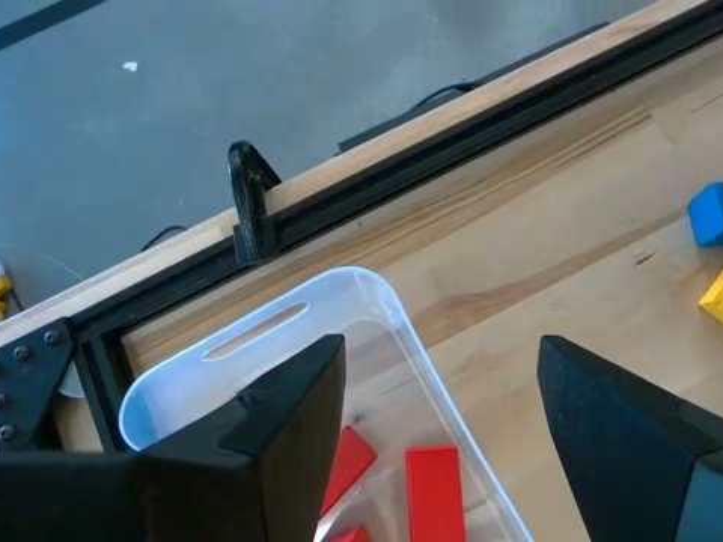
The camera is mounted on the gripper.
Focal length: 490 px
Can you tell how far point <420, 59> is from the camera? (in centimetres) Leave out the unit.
134.6
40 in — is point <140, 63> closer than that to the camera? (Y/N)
N.
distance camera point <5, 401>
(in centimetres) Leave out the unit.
29.8
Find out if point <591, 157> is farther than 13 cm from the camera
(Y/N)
Y.
